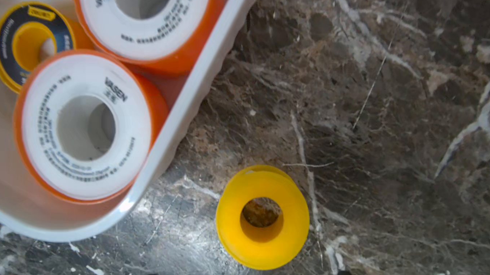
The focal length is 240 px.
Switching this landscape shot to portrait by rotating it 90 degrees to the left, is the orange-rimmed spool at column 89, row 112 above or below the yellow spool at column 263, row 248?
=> below
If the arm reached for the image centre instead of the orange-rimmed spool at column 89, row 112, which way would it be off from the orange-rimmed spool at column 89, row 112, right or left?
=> right
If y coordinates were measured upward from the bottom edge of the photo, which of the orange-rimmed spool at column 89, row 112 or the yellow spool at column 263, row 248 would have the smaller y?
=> the yellow spool
